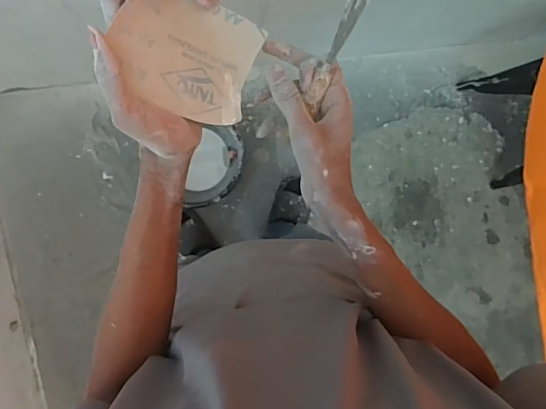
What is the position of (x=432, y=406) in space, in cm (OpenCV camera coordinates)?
(10.1, 12.8, 30.5)

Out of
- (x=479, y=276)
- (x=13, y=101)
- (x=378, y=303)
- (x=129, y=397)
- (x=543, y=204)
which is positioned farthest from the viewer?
(x=479, y=276)

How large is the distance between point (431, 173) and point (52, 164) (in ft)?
4.070

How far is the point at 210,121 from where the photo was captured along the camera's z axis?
15.05 inches

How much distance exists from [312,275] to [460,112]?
4.005 feet

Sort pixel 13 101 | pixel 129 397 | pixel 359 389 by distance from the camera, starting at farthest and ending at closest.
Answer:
pixel 13 101
pixel 129 397
pixel 359 389

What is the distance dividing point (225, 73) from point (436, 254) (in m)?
1.353

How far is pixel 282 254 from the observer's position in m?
0.593

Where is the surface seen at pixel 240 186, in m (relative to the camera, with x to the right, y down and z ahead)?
(-0.105, -0.059, 1.479)

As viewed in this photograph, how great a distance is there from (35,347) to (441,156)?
4.800ft

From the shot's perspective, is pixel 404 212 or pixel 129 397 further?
pixel 404 212

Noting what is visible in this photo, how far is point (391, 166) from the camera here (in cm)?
153.6

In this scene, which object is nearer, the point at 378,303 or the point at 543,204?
the point at 378,303

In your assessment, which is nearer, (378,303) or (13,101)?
(378,303)

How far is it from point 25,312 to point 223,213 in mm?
705

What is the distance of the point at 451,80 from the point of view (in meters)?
1.515

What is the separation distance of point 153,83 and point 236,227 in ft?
3.843

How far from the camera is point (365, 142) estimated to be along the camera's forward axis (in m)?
1.517

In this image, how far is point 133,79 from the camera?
13.05 inches

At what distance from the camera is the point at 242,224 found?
1503 millimetres

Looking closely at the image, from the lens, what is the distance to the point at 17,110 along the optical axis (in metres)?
1.391

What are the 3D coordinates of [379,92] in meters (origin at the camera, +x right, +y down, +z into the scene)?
(0.358, -0.378, 1.545)

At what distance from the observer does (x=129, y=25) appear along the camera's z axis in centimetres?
32.4
